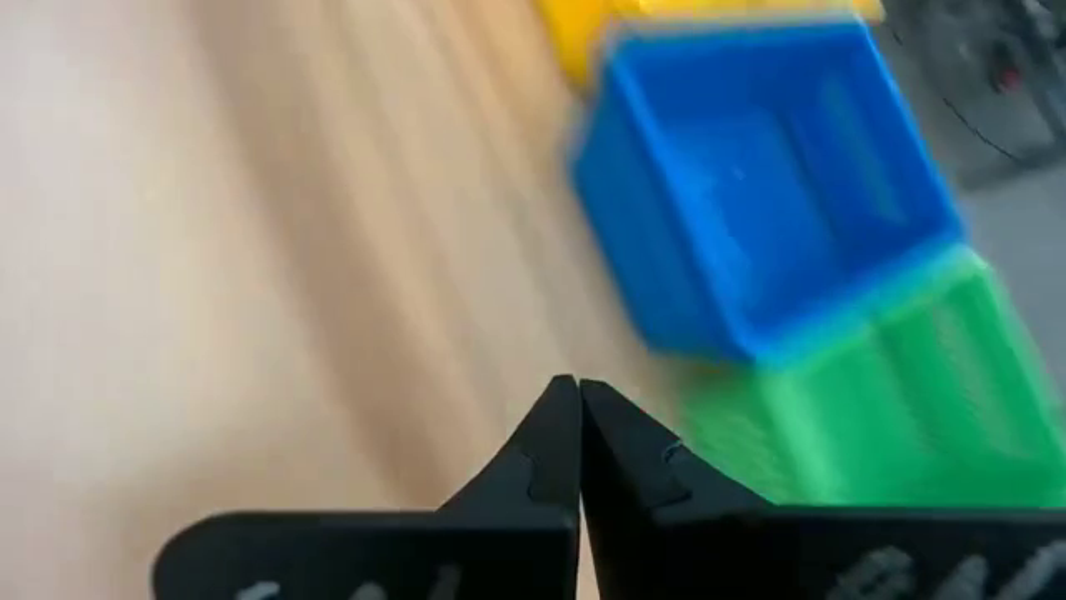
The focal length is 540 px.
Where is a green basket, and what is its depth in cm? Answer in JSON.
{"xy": [908, 419], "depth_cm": 26.2}
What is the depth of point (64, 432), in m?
0.137
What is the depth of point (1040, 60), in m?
1.838
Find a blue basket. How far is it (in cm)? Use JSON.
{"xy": [763, 192], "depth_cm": 27.1}
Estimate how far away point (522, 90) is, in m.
0.227
